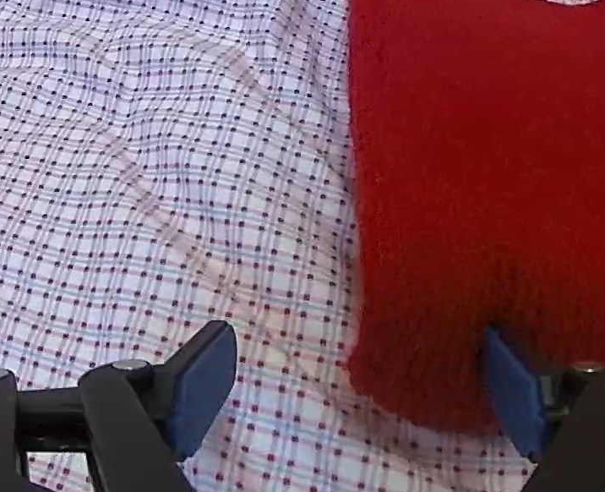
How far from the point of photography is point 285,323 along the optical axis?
0.677 ft

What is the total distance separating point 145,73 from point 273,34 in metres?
0.062

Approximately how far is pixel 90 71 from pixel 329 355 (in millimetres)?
173

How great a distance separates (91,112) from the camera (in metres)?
0.260

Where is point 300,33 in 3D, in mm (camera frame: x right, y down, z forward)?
(-2, -101, 288)

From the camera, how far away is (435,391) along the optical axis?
16.5 centimetres

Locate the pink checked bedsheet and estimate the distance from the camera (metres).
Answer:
(23, 81), 0.271 metres

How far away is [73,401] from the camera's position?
0.097m

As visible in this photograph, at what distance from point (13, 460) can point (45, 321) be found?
0.139 m

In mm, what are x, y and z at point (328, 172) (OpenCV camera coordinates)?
(10, -28, 241)

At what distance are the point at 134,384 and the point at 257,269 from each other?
0.371 ft

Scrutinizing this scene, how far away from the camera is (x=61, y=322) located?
205mm

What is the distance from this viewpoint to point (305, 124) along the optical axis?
0.839ft

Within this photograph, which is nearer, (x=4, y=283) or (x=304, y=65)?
(x=4, y=283)

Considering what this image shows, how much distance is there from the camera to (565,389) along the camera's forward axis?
0.333 ft

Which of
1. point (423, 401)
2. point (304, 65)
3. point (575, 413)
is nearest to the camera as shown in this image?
point (575, 413)

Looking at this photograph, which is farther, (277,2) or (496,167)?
(277,2)

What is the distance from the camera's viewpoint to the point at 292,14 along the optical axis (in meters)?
0.289
